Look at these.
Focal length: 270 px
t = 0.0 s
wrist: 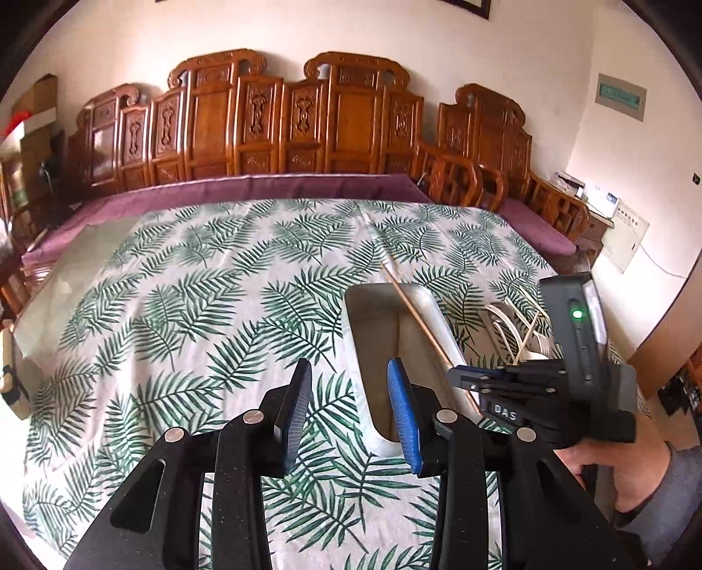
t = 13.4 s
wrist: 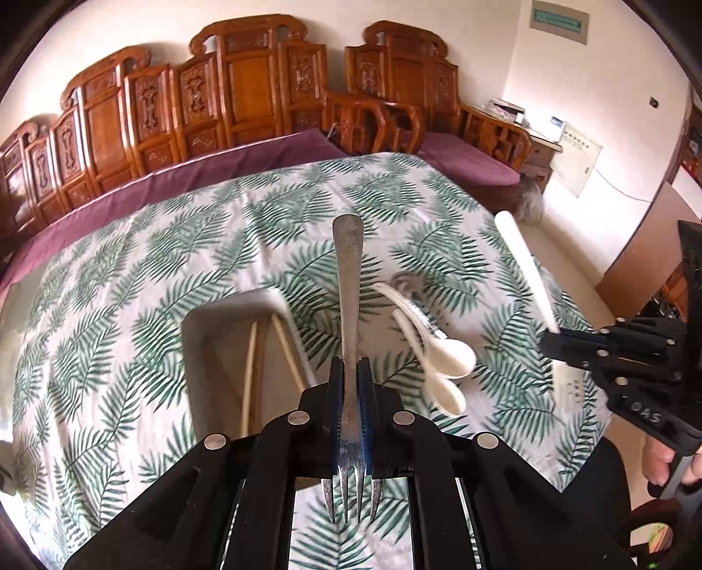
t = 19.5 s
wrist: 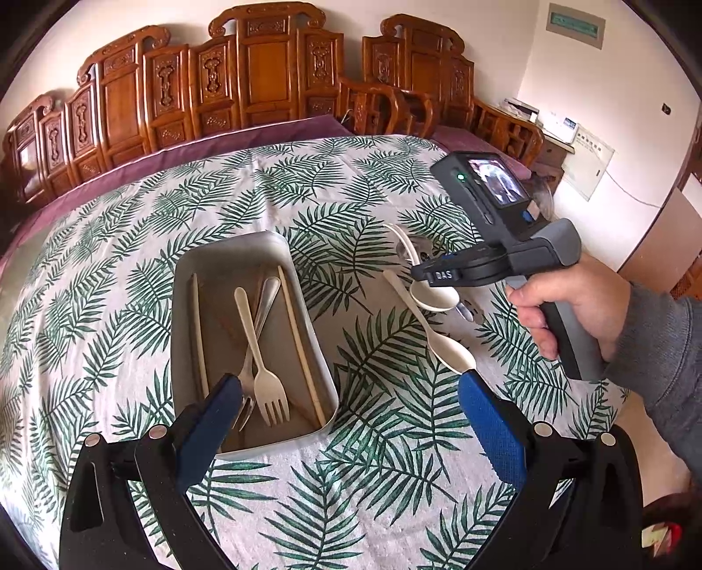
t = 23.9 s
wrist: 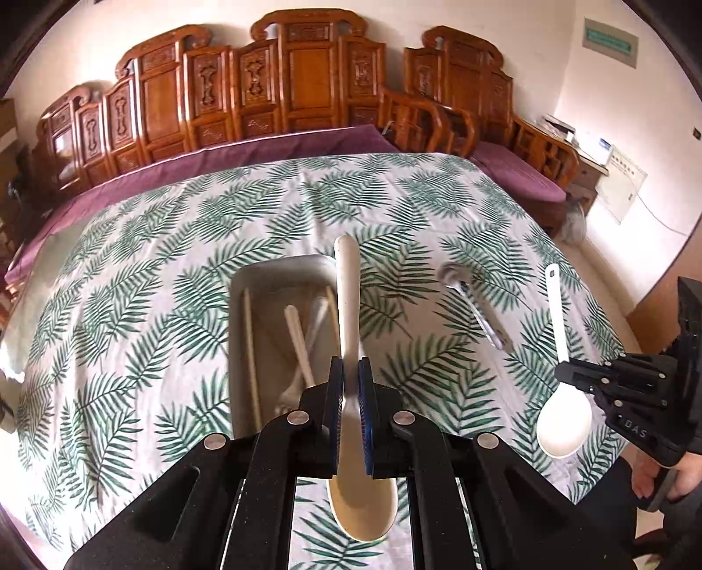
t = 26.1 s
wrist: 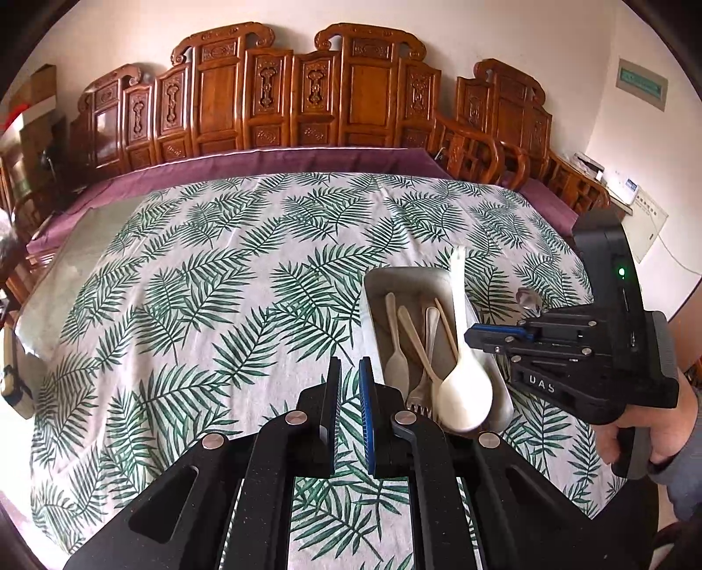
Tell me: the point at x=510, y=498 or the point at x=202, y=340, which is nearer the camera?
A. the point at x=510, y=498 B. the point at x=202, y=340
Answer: A. the point at x=510, y=498
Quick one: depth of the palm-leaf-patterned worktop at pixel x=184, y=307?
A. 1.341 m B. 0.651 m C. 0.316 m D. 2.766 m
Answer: C. 0.316 m
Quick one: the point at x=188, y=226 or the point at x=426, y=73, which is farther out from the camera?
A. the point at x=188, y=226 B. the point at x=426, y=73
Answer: B. the point at x=426, y=73
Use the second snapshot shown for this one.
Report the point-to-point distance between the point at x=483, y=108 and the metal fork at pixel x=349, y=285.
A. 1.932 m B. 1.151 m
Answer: A. 1.932 m
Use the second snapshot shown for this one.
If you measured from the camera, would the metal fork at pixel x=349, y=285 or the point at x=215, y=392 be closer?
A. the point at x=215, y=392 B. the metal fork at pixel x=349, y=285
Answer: B. the metal fork at pixel x=349, y=285
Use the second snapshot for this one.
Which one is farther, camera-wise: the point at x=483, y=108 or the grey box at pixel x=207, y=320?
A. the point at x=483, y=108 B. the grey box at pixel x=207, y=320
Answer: A. the point at x=483, y=108
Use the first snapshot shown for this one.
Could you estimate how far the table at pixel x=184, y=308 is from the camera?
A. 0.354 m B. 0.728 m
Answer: A. 0.354 m
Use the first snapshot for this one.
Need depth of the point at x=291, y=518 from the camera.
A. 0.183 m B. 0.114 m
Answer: A. 0.183 m
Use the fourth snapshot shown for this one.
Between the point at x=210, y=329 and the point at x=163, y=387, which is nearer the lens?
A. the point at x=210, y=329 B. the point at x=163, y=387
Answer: B. the point at x=163, y=387
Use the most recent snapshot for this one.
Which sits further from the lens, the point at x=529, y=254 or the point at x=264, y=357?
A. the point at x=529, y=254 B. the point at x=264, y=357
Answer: A. the point at x=529, y=254
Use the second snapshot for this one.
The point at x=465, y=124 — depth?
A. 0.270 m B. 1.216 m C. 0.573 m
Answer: B. 1.216 m
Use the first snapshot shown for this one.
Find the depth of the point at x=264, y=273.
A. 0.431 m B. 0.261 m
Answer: A. 0.431 m
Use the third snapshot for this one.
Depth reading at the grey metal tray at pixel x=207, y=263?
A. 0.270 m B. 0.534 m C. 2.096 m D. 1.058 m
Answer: A. 0.270 m
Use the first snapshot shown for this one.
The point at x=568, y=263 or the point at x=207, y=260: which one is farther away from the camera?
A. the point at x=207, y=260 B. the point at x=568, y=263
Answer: B. the point at x=568, y=263
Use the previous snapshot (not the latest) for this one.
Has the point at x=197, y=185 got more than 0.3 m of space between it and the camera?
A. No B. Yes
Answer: B. Yes
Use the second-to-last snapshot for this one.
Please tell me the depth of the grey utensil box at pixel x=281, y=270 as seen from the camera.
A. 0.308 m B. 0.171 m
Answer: A. 0.308 m
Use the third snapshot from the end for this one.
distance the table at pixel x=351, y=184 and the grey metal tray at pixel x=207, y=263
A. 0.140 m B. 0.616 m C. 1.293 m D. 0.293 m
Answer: D. 0.293 m
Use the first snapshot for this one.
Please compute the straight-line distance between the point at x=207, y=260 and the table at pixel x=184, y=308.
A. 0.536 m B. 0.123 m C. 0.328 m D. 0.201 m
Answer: B. 0.123 m
